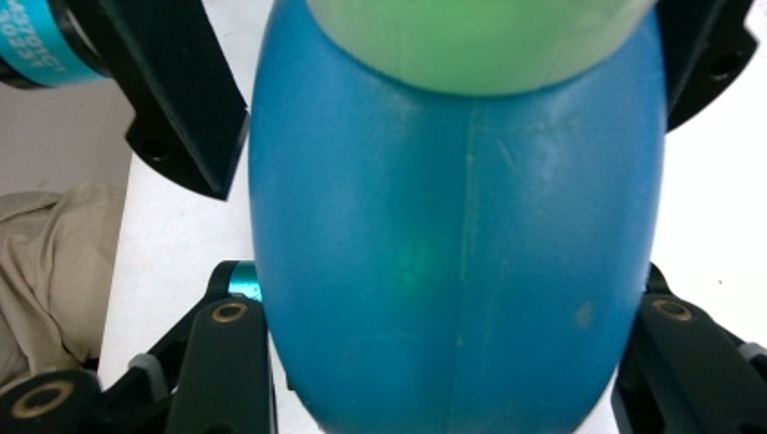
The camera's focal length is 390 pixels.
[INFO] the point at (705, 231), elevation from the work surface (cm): 0.0
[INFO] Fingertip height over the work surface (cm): 12.8
